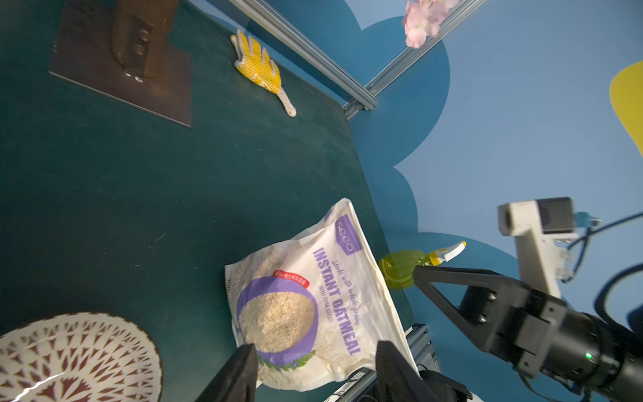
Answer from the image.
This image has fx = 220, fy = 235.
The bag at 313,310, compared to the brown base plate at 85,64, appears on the right side in the image.
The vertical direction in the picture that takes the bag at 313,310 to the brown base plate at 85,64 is up.
